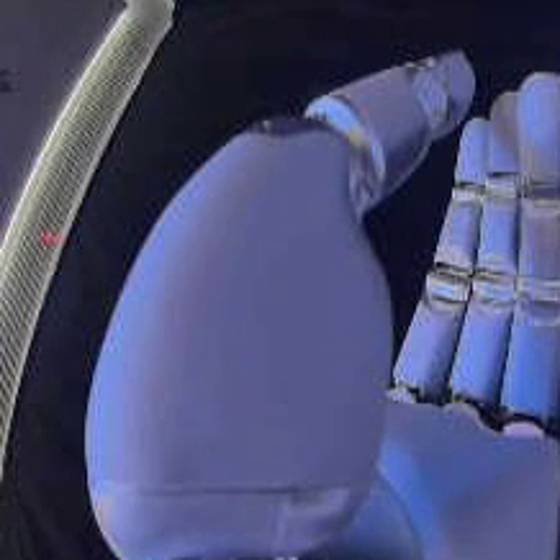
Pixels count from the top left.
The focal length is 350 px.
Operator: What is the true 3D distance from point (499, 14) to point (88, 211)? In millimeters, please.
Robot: approx. 1482 millimeters
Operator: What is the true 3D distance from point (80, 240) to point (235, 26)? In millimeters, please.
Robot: approx. 880 millimeters
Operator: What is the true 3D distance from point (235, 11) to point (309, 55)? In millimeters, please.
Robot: approx. 488 millimeters
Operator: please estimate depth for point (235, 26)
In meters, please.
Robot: approx. 1.055 meters
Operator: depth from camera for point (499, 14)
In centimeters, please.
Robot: approx. 51.4 centimeters
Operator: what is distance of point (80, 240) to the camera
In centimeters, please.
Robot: approx. 131.4 centimeters
